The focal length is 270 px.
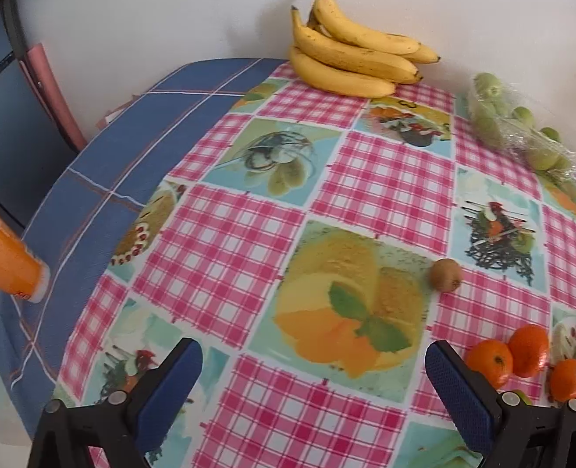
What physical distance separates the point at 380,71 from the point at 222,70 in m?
0.31

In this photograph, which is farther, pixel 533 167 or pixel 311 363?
pixel 533 167

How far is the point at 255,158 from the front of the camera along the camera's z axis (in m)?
0.28

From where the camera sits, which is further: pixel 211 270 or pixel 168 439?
pixel 211 270

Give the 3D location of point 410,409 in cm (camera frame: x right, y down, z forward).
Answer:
(7.8, 11.4, 13.5)

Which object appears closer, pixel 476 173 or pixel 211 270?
pixel 211 270

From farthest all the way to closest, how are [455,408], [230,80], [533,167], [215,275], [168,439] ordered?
[230,80] > [533,167] > [215,275] > [168,439] > [455,408]

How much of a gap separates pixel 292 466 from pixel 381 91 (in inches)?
15.91

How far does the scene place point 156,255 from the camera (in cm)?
22.4

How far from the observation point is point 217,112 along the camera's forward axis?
0.34m

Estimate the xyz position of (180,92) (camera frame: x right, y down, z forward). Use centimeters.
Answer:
(-19.7, -26.0, 41.3)

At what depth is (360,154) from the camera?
0.856ft

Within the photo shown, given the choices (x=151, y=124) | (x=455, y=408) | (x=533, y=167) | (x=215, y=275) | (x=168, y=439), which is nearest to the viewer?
(x=455, y=408)

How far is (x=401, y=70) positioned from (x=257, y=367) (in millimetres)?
356

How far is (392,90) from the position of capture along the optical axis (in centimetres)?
30.7

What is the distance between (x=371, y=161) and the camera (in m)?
0.25

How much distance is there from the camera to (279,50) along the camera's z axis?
0.42 metres

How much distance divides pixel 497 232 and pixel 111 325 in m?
0.36

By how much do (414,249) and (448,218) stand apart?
0.167ft

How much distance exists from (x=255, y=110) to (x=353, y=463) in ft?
1.25

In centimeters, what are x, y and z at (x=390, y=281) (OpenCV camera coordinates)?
(7.5, 3.4, 18.7)

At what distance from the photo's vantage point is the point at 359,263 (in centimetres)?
19.8

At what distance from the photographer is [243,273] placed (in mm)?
205
